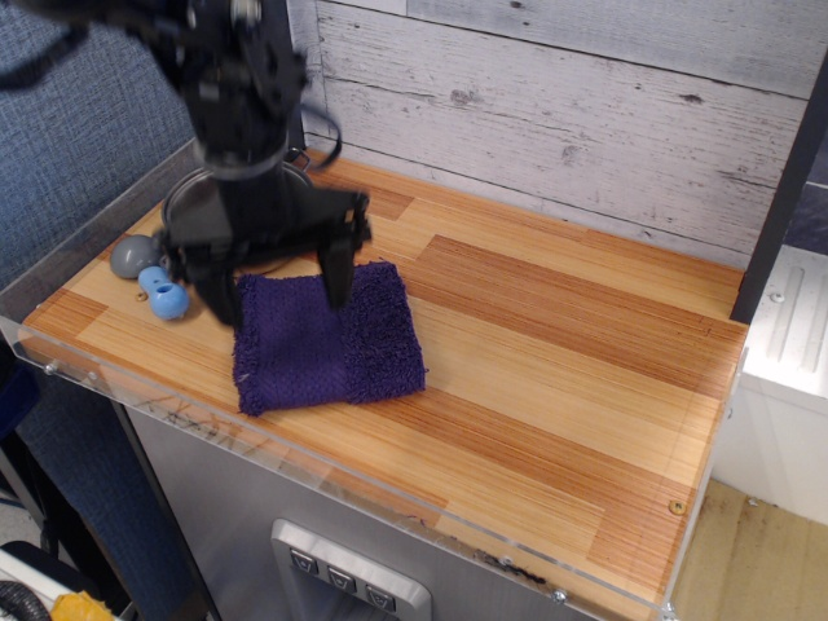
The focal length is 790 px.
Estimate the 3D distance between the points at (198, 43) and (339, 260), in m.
0.140
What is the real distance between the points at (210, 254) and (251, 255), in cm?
2.0
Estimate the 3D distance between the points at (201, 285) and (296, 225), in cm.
5.7
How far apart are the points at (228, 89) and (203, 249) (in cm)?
9.5
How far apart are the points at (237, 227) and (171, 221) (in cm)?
3.6
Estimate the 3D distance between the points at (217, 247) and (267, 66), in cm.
11.5
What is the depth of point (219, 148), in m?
0.329
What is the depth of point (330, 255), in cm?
38.5
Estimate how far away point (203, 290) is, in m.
0.385
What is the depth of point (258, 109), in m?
0.316
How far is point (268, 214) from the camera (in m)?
0.359
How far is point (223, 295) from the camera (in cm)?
39.1
